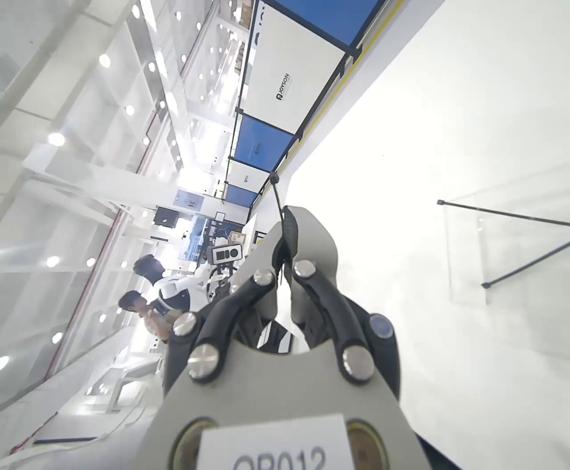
distance the spot at pixel <65, 358> and the spot at pixel <69, 232>
Use feet.
=> 7.4 feet
Tell me: the spot at pixel <425, 123> or the spot at pixel <426, 442>, which is nearer the camera?
=> the spot at pixel <426, 442>
Between the spot at pixel <271, 89> and the spot at pixel <425, 123>, what's the distance? Use feet.
=> 8.6 feet
What is the distance between the spot at pixel <495, 428> and the spot at pixel <124, 122>, measured point to point? Use feet.
=> 16.6 feet
